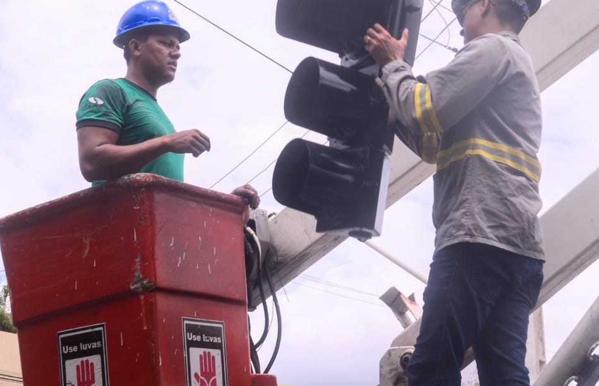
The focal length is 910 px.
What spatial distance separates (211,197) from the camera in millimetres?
2752

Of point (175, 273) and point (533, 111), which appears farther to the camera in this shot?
point (533, 111)

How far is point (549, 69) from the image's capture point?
4045mm

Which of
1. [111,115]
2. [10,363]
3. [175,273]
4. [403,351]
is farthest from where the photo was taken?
[10,363]

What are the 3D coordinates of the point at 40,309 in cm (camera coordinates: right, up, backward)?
(-78, -35, -273)

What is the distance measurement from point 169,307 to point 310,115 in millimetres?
980

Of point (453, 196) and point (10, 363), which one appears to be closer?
point (453, 196)

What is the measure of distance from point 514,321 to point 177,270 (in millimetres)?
1097

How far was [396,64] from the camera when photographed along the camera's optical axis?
10.0ft

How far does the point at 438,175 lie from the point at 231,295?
83 cm

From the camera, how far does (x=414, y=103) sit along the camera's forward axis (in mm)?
2837

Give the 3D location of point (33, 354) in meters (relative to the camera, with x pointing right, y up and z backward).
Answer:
(-0.81, -0.49, -2.75)

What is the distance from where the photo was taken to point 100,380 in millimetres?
2557

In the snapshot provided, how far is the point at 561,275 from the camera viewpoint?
12.5 ft

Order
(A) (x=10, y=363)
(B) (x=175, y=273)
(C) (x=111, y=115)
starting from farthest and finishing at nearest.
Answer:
(A) (x=10, y=363), (C) (x=111, y=115), (B) (x=175, y=273)

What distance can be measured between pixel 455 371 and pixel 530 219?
1.80ft

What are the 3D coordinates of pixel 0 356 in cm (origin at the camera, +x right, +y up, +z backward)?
(-734, -401, -2223)

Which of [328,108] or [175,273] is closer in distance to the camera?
[175,273]

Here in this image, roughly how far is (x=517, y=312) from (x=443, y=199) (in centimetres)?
43

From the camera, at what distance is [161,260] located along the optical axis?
8.33ft

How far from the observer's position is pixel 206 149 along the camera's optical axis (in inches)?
117

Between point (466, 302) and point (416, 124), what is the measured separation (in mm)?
573

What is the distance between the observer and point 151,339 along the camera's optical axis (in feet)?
8.13
